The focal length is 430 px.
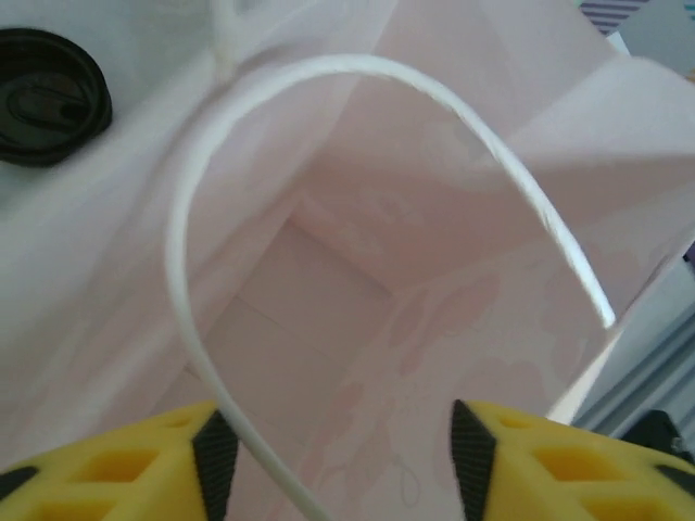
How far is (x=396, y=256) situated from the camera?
0.31 meters

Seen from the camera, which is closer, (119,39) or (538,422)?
(538,422)

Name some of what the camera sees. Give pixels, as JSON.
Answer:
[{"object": "white bag handle", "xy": [358, 71]}]

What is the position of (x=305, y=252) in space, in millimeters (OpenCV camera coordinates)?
(-28, -8, 340)

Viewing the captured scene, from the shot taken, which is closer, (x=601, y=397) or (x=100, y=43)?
(x=100, y=43)

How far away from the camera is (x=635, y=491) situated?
58mm

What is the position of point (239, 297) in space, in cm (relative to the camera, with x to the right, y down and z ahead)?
(-7.6, 2.7, 31.9)

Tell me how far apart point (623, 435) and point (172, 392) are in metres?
0.41

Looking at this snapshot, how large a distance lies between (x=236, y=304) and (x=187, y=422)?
0.24 metres

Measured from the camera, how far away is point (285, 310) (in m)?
0.33

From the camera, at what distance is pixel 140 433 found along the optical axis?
74 mm

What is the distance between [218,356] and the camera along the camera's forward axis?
307mm

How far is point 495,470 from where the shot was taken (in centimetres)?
6.9

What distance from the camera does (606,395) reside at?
15.98 inches

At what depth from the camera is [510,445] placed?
0.227ft

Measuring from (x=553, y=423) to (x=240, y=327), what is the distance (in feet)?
0.87

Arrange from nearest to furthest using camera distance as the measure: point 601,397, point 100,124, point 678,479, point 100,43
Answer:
point 678,479
point 100,124
point 100,43
point 601,397

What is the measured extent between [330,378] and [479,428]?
0.26 m
